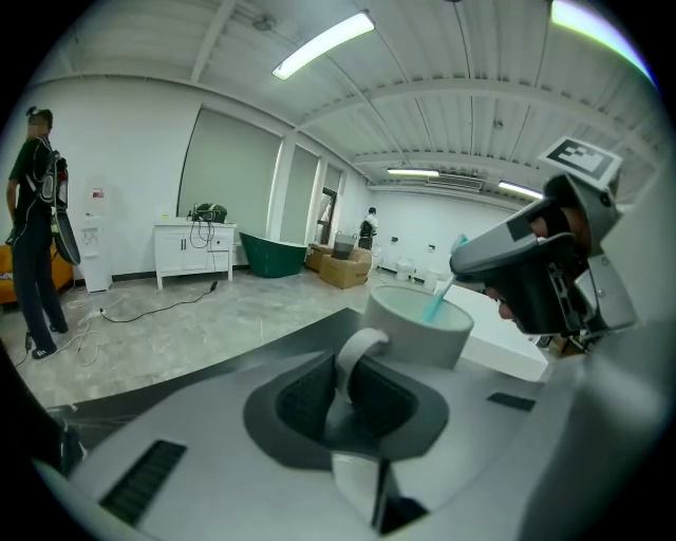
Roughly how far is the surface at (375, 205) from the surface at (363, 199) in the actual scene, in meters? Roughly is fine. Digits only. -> 0.4
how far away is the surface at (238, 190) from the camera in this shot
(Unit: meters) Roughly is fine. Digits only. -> 2.2
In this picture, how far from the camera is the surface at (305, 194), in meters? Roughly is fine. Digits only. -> 3.2
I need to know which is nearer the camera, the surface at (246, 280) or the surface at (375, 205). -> surface at (246, 280)
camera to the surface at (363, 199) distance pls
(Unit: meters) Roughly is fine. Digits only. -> 4.5
